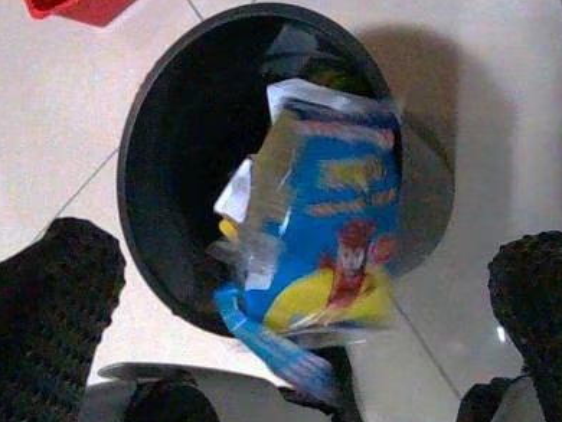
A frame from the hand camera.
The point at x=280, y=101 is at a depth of 0.524 meters.
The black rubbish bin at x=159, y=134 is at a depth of 0.523 meters.
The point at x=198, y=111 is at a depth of 0.542 meters.
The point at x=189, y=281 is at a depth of 0.503 meters.
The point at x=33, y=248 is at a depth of 0.086 meters.
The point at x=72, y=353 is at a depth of 0.082 meters.
